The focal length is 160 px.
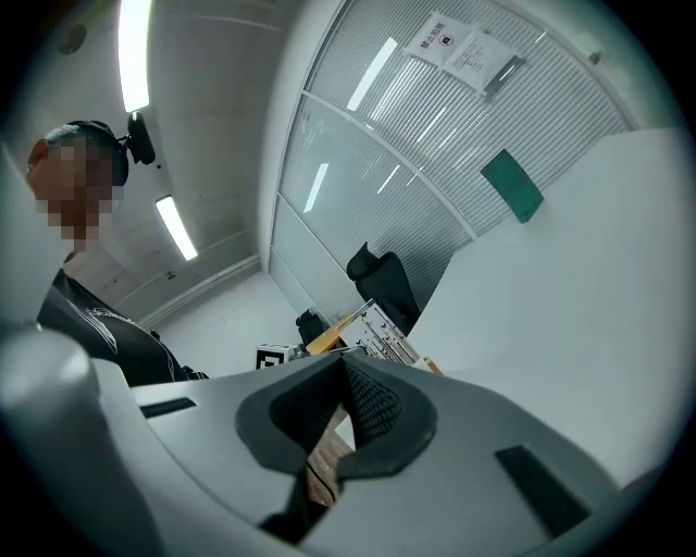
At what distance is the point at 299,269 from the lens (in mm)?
2353

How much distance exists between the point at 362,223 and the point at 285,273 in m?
2.032

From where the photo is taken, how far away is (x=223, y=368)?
99.59 inches

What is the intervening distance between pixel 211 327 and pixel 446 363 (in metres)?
3.957

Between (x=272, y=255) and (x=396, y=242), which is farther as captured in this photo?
(x=272, y=255)

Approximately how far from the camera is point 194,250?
1999 millimetres

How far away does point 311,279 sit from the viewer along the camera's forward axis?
223.9 cm

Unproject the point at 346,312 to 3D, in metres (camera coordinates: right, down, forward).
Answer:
(0.013, 0.481, 2.054)

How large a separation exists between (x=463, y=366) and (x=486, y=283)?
28.1cm

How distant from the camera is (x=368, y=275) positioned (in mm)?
1190

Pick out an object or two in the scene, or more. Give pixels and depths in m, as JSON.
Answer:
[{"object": "card", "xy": [386, 326], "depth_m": 0.290}]

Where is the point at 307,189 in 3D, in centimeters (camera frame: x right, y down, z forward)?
(-36.6, -81.9, 145.9)

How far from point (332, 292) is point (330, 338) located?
27.11 inches

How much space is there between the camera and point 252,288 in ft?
11.099

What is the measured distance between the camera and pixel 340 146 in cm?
101.2

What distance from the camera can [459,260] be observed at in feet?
2.348

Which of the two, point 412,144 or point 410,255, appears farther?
point 410,255

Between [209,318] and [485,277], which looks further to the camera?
[209,318]
